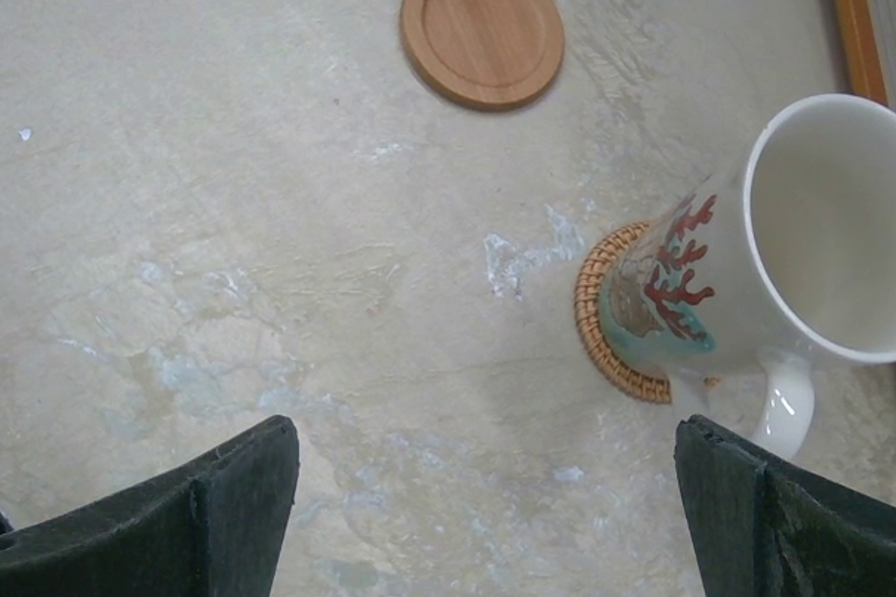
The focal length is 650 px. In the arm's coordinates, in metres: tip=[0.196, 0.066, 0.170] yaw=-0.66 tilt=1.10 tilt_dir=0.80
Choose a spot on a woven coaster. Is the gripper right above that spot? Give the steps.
Woven coaster: at (640, 385)
Going straight down, the gripper lands at: (414, 457)
Error right in the picture ~ 0.117 m
Error up in the picture ~ 0.037 m
Picture right, in the arm's axes = (cos(yaw), sin(yaw)) = (cos(-0.66), sin(-0.66)) = (0.790, -0.613)
Picture up, in the arm's axes = (-sin(yaw), cos(yaw)) = (0.613, 0.790)
Move = error right * picture right + error up * picture up = 0.117 * (0.790, -0.613) + 0.037 * (0.613, 0.790) = (0.115, -0.042) m
New position = tip + move = (0.196, 0.066) + (0.115, -0.042) = (0.311, 0.024) m
Distance to move = sqrt(0.115**2 + (-0.042)**2) = 0.122 m
Lined up (within 0.02 m)? 0.122 >= 0.02, so no
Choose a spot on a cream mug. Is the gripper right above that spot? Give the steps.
Cream mug: at (797, 274)
Going straight down, the gripper lands at: (414, 457)
Error right in the picture ~ 0.162 m
Error up in the picture ~ 0.079 m
Picture right, in the arm's axes = (cos(yaw), sin(yaw)) = (cos(-0.66), sin(-0.66)) = (0.790, -0.613)
Picture up, in the arm's axes = (-sin(yaw), cos(yaw)) = (0.613, 0.790)
Move = error right * picture right + error up * picture up = 0.162 * (0.790, -0.613) + 0.079 * (0.613, 0.790) = (0.176, -0.037) m
New position = tip + move = (0.196, 0.066) + (0.176, -0.037) = (0.372, 0.029) m
Distance to move = sqrt(0.176**2 + (-0.037)**2) = 0.180 m
Lined up (within 0.02 m)? 0.180 >= 0.02, so no
